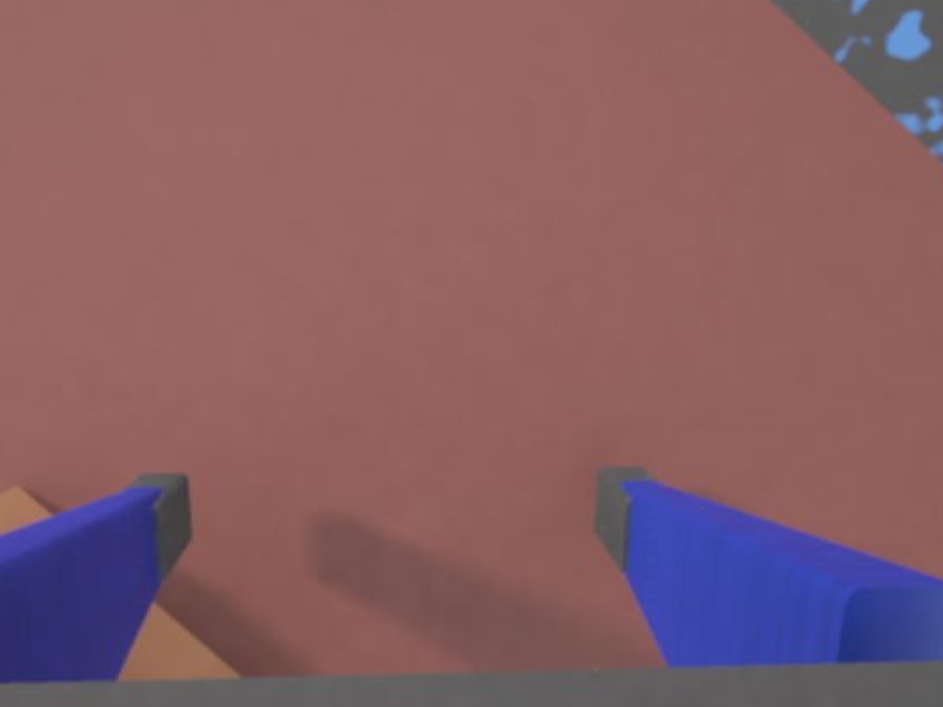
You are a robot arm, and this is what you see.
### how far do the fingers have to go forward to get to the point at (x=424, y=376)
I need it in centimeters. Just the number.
1.3

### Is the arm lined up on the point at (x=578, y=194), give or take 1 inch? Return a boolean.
False

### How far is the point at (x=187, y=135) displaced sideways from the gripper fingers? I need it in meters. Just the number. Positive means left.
0.042

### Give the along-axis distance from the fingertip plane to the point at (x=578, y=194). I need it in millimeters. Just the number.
12

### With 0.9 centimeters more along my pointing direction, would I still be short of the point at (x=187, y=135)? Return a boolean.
True

